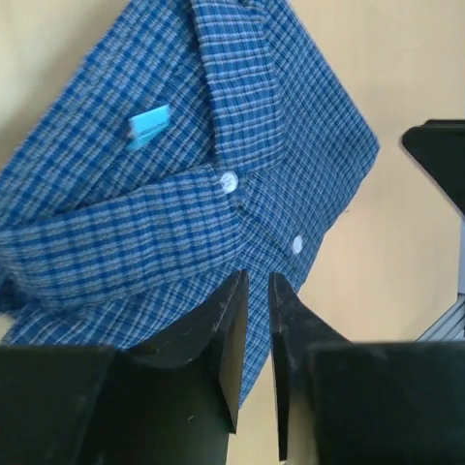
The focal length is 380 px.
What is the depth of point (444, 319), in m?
0.657
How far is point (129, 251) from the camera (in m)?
0.186
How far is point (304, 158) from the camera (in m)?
0.267
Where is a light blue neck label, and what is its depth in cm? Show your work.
Position in the image: (147, 123)
Opposite edges: (143, 113), (152, 138)
Span in pixels = √((152 − 143)² + (138 − 113)²) = 27 px
True span ≈ 1.2 cm
Distance = focal length × true span / span in pixels = 380 × 1.2 / 27 = 16.9 cm
